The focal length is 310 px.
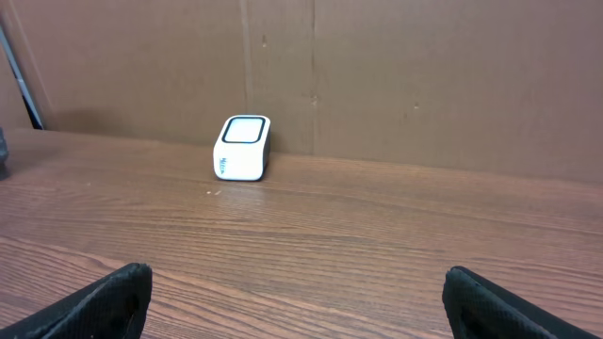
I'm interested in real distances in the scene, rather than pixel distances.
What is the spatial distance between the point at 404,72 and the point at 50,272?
1.912 feet

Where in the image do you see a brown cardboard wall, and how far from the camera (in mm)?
(396, 76), 537 mm

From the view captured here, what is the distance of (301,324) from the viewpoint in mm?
287

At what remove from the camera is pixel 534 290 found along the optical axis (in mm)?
316

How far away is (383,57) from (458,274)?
1.663 feet

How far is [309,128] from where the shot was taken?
2.067 feet

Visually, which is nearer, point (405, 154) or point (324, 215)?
point (324, 215)

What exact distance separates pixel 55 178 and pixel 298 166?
18.20 inches

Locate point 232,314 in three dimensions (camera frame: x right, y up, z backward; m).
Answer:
(-0.066, -0.143, -0.299)

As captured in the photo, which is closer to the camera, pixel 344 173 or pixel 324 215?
pixel 324 215

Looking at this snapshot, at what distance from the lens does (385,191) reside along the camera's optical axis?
0.506 metres

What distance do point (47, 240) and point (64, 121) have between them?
23.46 inches

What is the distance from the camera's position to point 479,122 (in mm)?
529

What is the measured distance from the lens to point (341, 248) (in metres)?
0.382

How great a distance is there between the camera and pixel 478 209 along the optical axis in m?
0.455

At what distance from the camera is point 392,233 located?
40.7 cm

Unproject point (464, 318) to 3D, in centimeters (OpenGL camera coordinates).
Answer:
(4.5, -4.1, -8.3)
